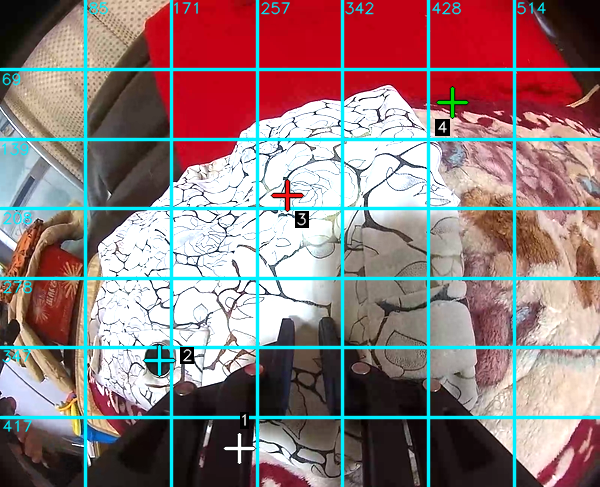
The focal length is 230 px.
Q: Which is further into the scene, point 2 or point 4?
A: Comparing point 4 and point 2, the more distant object is point 4.
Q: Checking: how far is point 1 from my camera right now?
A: The range from the camera to point 1 is 1.7 inches.
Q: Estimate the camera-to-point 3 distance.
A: From where the picture was taken, point 3 is about 6.5 inches away.
